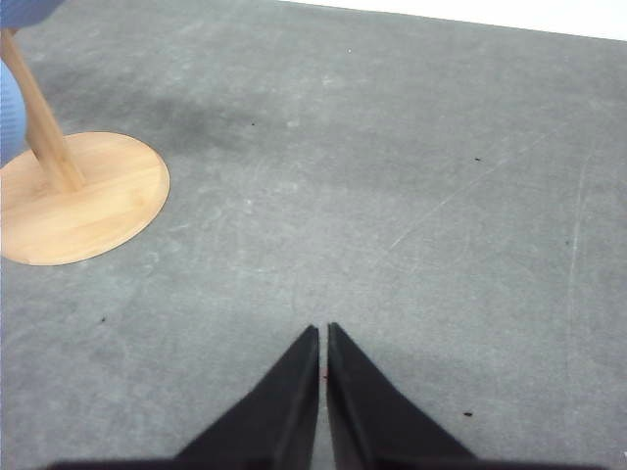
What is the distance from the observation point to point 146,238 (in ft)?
1.17

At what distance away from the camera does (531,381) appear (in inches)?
11.24

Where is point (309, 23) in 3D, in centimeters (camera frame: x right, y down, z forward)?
(-1.7, -28.1, 59.5)

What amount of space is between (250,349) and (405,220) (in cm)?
16.6

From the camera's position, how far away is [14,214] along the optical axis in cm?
35.2

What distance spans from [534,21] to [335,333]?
2.053 feet

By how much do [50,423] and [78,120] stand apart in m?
0.31

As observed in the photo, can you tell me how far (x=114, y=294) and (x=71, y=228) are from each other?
69 millimetres

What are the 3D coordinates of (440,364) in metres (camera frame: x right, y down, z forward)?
(0.078, 0.086, 0.292)

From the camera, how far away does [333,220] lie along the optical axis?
1.217 feet

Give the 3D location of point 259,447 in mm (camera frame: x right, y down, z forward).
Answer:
(-10, 33, 69)

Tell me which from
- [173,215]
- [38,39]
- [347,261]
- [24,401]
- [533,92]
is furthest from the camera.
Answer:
[38,39]

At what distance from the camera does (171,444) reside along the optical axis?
0.846 ft

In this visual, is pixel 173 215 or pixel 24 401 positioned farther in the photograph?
pixel 173 215

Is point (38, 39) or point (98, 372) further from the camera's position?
point (38, 39)

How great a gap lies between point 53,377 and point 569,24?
2.241ft

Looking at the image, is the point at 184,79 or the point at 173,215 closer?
the point at 173,215

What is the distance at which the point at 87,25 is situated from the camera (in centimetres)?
58.1

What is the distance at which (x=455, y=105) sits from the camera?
0.48 meters

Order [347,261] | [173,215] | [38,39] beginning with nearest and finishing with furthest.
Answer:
[347,261]
[173,215]
[38,39]

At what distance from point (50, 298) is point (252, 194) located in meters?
0.17

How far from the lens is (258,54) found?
54.2 cm

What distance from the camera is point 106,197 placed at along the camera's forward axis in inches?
14.39
